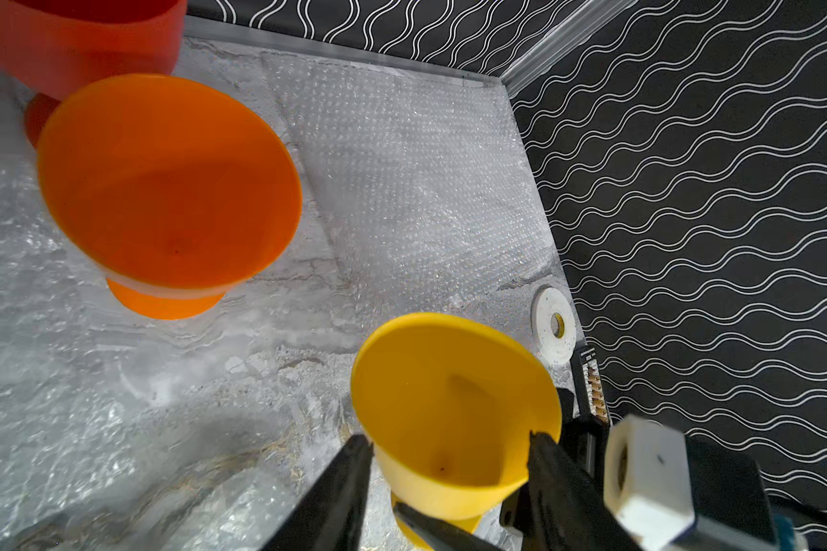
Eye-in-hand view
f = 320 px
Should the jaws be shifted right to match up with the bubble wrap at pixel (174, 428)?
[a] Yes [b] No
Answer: [b]
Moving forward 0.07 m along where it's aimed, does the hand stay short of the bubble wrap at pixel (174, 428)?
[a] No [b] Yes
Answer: [b]
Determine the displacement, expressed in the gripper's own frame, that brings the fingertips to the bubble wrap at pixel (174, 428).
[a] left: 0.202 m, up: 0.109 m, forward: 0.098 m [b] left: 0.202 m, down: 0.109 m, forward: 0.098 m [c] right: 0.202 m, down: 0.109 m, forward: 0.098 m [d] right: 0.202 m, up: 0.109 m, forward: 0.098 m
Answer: [b]
